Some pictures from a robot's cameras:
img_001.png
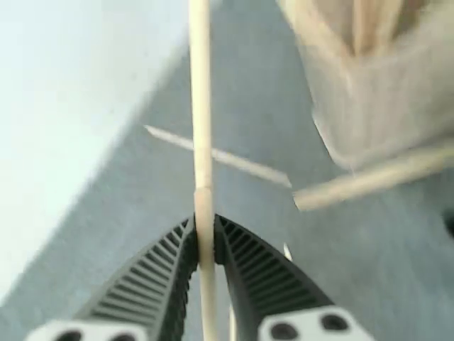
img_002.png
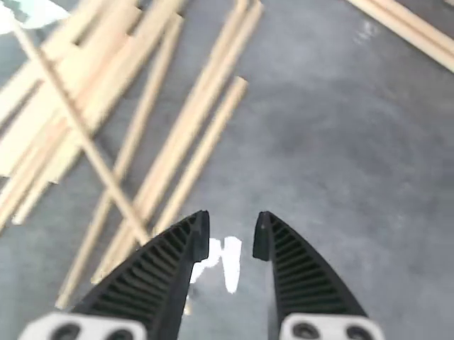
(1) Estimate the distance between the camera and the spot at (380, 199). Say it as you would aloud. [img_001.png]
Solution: twenty-nine centimetres
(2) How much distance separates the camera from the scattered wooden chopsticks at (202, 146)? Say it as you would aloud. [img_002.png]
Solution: eighteen centimetres
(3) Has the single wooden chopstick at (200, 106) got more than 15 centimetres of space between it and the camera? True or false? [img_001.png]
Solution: false
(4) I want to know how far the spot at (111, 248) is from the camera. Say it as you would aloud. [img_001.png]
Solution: thirty-three centimetres
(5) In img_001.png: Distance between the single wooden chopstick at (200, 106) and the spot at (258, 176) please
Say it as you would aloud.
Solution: twenty-one centimetres
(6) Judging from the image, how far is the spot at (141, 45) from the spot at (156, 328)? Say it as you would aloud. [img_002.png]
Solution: sixteen centimetres
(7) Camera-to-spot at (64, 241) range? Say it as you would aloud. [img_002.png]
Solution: twenty-one centimetres
